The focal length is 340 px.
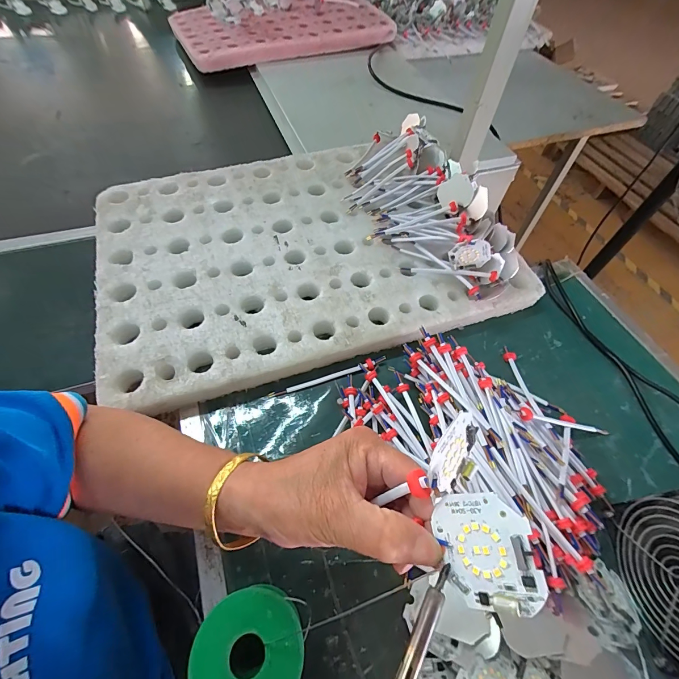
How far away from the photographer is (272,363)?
0.372 meters

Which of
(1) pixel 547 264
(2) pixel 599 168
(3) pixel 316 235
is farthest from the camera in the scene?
(2) pixel 599 168

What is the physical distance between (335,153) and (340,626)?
0.622m

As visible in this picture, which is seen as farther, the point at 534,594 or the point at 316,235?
the point at 316,235

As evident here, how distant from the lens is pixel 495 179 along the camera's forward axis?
2.278ft

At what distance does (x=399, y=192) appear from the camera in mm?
520

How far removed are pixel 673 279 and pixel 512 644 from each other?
205.9 cm

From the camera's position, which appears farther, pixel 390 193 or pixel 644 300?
pixel 644 300

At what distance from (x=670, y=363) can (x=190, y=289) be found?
0.622 metres

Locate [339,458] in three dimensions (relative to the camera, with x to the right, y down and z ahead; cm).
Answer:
(0.0, 6.8, 19.5)

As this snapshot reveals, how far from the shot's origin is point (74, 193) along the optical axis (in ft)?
1.946

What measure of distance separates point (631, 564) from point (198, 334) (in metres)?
0.466

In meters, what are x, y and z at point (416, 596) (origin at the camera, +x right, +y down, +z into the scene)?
(0.065, 0.218, 0.290)

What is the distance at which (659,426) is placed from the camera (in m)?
0.396

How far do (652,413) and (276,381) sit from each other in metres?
0.443

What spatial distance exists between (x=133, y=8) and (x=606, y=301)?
5.498ft

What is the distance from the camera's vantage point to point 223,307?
40.5 centimetres

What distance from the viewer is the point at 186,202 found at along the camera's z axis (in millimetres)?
497

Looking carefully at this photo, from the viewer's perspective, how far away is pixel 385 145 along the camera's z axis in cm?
56.1

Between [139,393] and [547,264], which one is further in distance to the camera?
[547,264]

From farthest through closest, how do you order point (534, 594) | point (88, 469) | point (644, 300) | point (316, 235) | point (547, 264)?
point (644, 300) → point (547, 264) → point (316, 235) → point (88, 469) → point (534, 594)

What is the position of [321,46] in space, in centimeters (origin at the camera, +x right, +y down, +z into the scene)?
(-4.8, -77.9, 91.3)

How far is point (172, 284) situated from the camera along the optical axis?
42.0 centimetres
